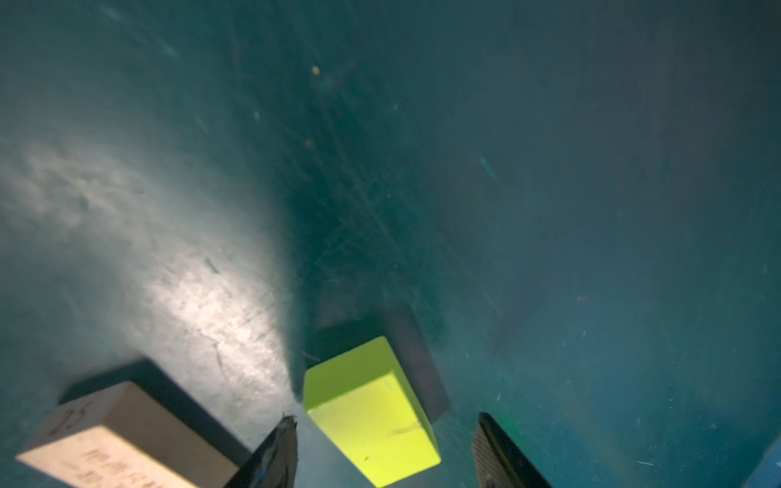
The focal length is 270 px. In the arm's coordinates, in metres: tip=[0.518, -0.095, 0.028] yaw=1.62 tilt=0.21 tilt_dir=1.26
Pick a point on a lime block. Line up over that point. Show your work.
Lime block: pixel (371, 413)
Where the gripper would land: (388, 408)
Gap right in the picture ≈ -0.006 m
Gap up in the picture ≈ 0.010 m
Picture right, in the arm's axes = (cos(yaw), sin(yaw)) = (cos(1.62), sin(1.62)) = (-0.049, 0.999)
Picture up, in the arm's axes = (-sin(yaw), cos(yaw)) = (-0.999, -0.049)
Move = gap right × picture right + gap up × picture up = -0.006 × (-0.049, 0.999) + 0.010 × (-0.999, -0.049) = (-0.010, -0.006) m
Goal = tip + move = (0.518, -0.095) + (-0.010, -0.006) = (0.508, -0.101) m
Length of the move = √((-0.010)² + (-0.006)²) = 0.012 m
Already lined up (within 0.02 m)? 0.012 < 0.02, so yes
